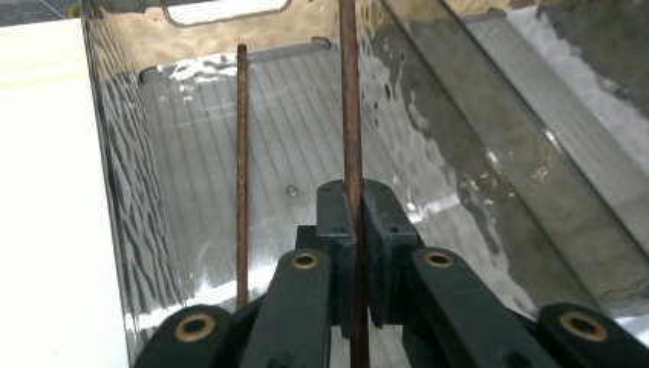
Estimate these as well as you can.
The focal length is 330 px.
Of the spot at (193, 200) and the bin at (123, 190), the shallower in depth is the bin at (123, 190).
The spot at (622, 66) sits 24.6 cm from the camera.
A string stretched from the bin at (123, 190) to the spot at (193, 200) would measure 6.9 cm.
The spot at (251, 146) sits 22.0 cm from the camera.
Weighing the spot at (484, 74) against the spot at (187, 121) for camera distance, the nearer is the spot at (484, 74).
Of the spot at (559, 198) and the spot at (280, 200), the one nearer the lens is the spot at (559, 198).
